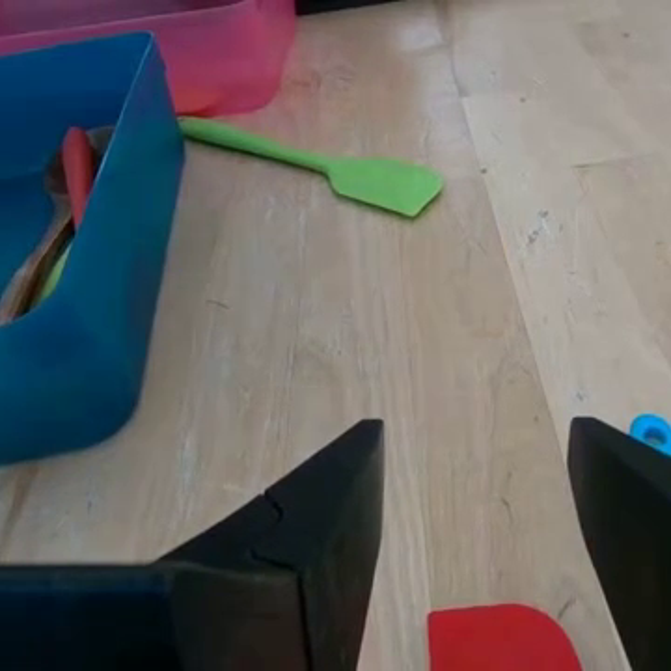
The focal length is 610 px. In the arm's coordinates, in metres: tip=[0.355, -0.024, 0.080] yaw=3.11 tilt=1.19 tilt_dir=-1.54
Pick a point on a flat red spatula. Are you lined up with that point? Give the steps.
Flat red spatula: at (500, 640)
Where the gripper would land if lowered straight down: (496, 625)
Gap right in the image ≈ 0.001 m
Gap up in the image ≈ -0.004 m
Image right, in the arm's axes = (cos(yaw), sin(yaw)) = (cos(3.11), sin(3.11)) = (-1.000, 0.032)
Image up, in the arm's axes = (-sin(yaw), cos(yaw)) = (-0.032, -1.000)
Move = gap right × image right + gap up × image up = 0.001 × (-1.000, 0.032) + (-0.004) × (-0.032, -1.000) = (-0.001, 0.004) m
New position = tip + move = (0.355, -0.024) + (-0.001, 0.004) = (0.354, -0.020) m
Length of the move = √((-0.001)² + 0.004²) = 0.004 m
Lined up (within 0.02 m)? 0.004 < 0.02, so yes
